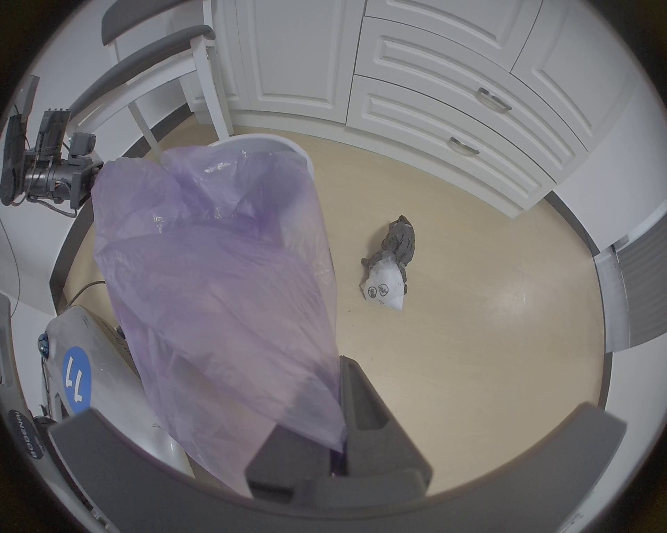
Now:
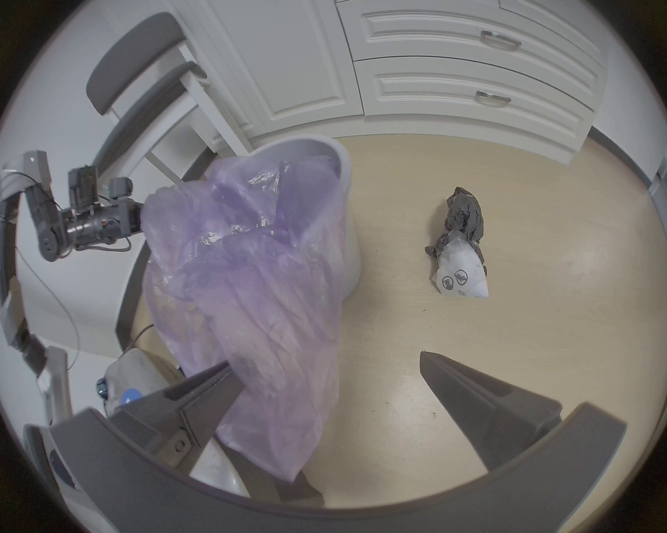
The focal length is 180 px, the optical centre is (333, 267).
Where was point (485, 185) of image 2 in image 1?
[428, 218]
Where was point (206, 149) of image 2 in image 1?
[185, 105]
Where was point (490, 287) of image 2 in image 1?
[406, 302]
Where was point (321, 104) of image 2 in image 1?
[310, 102]
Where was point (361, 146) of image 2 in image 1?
[333, 152]
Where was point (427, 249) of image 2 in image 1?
[363, 260]
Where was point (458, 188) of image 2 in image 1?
[401, 216]
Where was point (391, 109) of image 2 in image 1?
[370, 128]
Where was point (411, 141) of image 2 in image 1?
[379, 162]
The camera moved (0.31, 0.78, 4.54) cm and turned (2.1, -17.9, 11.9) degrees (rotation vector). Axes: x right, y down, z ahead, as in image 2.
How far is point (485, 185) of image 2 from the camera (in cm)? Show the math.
Match in image 1: (428, 218)
Lens distortion: too large to triangulate
Estimated depth ≈ 36.3 cm
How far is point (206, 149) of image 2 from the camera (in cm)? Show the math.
Match in image 1: (185, 105)
Lens distortion: too large to triangulate
Estimated depth ≈ 87.2 cm
